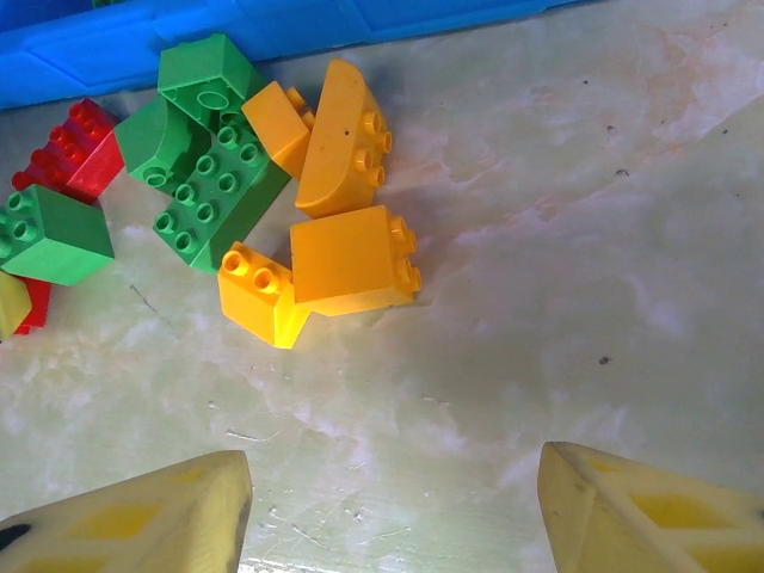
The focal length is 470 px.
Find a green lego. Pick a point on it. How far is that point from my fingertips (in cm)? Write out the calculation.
Where the fingertips would meet: pixel (394, 469), depth ≈ 9.3 cm
Green lego: pixel (54, 235), depth ≈ 21.3 cm
Ahead = object depth − fingertip depth = 21.3 − 9.3 = 12.0 cm
Right of the fingertips ≈ -15.5 cm
Down from the fingertips ≈ -6.0 cm
Distance = √(ahead² + right² + down²) = √(12.0² + (-15.5)² + (-6.0)²) = 20.5 cm
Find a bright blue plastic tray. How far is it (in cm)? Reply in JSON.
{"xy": [65, 48], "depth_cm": 20.9}
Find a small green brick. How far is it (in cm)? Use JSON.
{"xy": [162, 142], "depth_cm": 20.8}
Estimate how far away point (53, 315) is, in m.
0.250
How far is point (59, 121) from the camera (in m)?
0.277
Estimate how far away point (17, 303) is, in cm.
21.9
